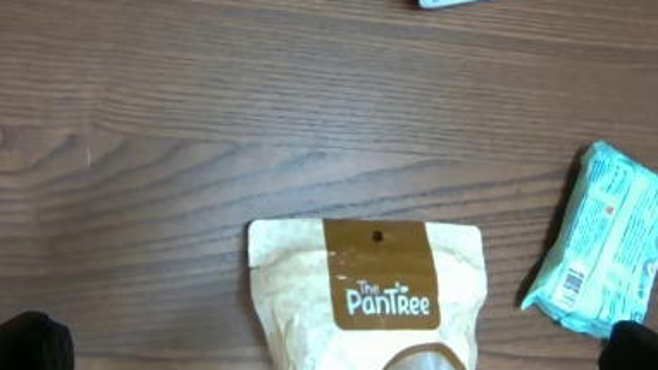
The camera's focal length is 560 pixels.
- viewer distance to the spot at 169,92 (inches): 13
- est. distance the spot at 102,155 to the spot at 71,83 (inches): 2
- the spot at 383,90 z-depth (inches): 15
